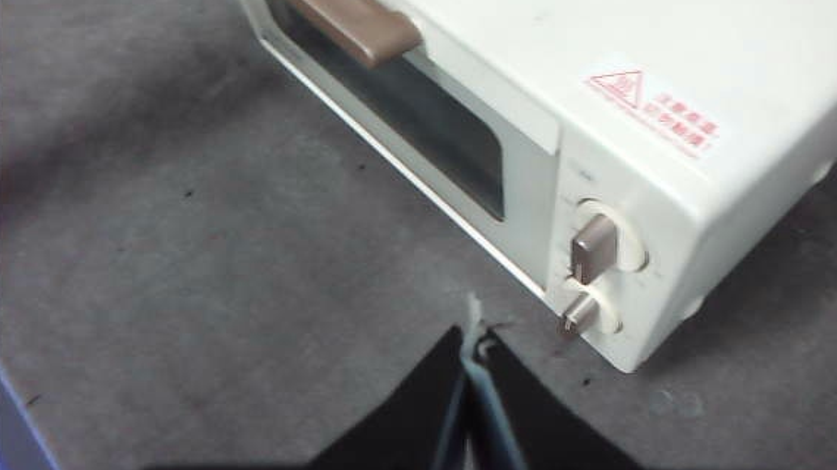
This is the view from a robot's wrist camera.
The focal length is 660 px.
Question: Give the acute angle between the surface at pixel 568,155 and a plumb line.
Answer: 0°

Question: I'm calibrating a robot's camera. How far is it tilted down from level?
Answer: 61°

